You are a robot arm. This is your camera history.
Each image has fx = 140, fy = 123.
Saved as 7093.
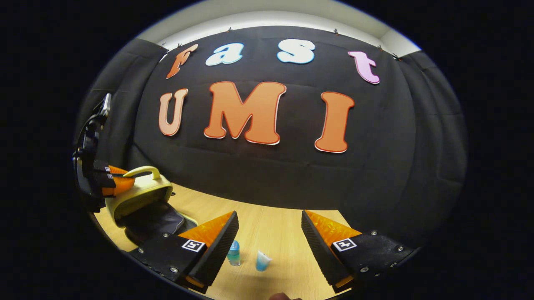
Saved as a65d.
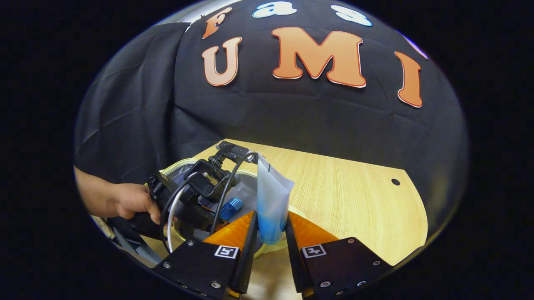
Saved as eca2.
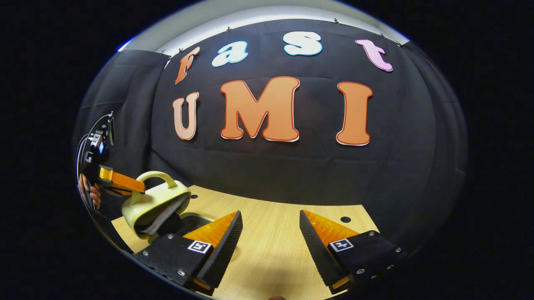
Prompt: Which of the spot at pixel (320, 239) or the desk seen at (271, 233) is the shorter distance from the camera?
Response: the spot at pixel (320, 239)

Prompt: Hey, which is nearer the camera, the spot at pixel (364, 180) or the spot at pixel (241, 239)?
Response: the spot at pixel (241, 239)

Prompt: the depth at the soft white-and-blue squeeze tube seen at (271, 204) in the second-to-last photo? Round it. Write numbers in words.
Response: four inches

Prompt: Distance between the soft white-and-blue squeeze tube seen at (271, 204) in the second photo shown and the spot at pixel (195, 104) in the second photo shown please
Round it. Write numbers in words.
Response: thirty-five inches

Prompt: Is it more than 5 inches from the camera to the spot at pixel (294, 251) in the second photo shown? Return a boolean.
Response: false

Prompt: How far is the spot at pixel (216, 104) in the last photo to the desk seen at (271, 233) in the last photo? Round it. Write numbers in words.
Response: twenty-nine inches

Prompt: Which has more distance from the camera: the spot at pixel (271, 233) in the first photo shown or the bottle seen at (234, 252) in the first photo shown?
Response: the spot at pixel (271, 233) in the first photo shown

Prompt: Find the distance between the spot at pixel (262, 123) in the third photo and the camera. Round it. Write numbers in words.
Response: twenty-two inches

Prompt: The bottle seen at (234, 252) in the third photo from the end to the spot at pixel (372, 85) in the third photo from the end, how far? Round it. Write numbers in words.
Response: thirty-eight inches

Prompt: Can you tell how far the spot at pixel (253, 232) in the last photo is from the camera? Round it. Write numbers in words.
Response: eighteen inches

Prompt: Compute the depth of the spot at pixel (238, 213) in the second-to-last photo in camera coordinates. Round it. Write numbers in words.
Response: fourteen inches

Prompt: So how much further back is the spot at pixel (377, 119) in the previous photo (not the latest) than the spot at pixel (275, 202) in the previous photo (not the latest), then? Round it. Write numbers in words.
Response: twelve inches

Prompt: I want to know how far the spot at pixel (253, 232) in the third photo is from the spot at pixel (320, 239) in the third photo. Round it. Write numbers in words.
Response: nineteen inches

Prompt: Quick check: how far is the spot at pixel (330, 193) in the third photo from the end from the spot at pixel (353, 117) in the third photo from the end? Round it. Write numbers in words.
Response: seventeen inches

